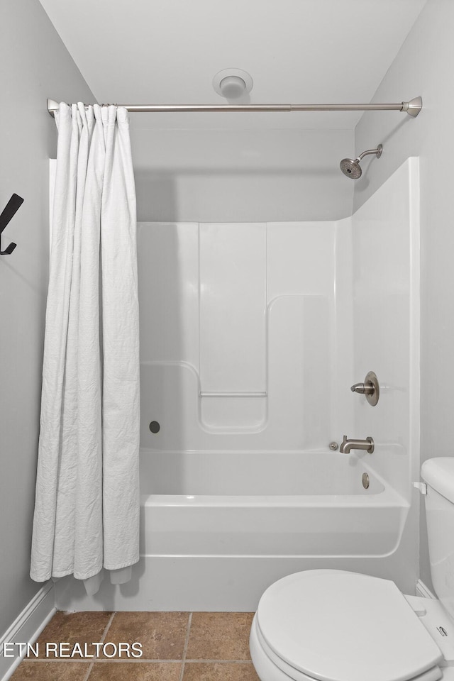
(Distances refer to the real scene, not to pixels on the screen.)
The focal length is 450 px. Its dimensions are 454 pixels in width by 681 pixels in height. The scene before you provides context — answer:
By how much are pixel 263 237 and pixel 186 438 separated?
1239 millimetres

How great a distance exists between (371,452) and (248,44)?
1885mm

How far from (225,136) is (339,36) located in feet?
3.03

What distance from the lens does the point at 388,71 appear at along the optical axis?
2.11 metres

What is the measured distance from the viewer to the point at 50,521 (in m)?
1.59

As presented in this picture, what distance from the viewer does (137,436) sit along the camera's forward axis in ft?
5.54

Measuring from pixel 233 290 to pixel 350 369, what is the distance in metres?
0.81

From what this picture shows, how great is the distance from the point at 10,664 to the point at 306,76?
266cm

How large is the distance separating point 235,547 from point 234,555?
3 centimetres

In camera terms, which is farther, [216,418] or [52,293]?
[216,418]

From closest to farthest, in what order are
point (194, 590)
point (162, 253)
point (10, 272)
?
1. point (10, 272)
2. point (194, 590)
3. point (162, 253)

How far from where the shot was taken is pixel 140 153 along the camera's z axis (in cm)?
268

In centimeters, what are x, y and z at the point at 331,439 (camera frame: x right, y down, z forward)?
(60, 57, 258)

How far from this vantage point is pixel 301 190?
8.83ft

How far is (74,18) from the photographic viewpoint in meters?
1.79

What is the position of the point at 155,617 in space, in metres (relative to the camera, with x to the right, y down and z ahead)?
(-0.28, 1.07, 1.74)

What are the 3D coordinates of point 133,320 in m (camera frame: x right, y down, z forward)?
(-0.35, -0.07, 1.67)

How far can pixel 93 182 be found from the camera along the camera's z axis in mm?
1629

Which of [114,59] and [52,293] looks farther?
[114,59]

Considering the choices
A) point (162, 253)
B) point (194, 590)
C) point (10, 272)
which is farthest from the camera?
point (162, 253)

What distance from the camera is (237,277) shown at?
8.57 ft

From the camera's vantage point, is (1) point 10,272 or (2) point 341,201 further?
(2) point 341,201

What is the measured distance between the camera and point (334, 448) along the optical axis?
8.36ft
